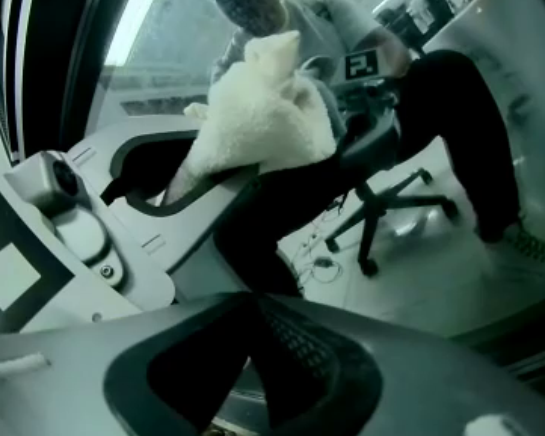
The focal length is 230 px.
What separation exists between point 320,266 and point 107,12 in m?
1.20

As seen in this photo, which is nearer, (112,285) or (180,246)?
(112,285)

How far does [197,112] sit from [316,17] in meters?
0.58

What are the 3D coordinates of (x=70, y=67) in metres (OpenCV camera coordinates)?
(-0.342, -0.243, 0.247)

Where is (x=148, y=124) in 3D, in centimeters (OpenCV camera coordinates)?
(-8.1, -5.9, 12.8)

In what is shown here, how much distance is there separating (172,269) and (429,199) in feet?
3.09

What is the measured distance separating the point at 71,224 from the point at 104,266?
0.02 meters

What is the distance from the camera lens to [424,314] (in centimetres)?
57.1

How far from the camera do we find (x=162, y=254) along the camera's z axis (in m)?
0.11

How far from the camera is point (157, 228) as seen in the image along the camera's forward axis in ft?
0.37

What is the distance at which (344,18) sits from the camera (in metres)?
0.45

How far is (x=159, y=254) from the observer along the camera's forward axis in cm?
10.8

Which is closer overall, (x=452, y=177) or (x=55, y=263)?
(x=55, y=263)

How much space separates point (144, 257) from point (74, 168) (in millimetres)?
63

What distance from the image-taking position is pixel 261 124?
101 mm

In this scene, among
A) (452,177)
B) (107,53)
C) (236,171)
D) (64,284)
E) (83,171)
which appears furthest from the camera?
(452,177)

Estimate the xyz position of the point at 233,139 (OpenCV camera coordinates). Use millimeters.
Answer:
(-20, -39, 110)

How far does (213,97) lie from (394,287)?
2.711 feet

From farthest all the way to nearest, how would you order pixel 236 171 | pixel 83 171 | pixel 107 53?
1. pixel 107 53
2. pixel 236 171
3. pixel 83 171

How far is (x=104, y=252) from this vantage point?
0.08 metres

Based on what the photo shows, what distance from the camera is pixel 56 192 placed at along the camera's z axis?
0.07 metres

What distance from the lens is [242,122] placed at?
0.10 meters

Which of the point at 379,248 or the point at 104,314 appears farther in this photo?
the point at 379,248
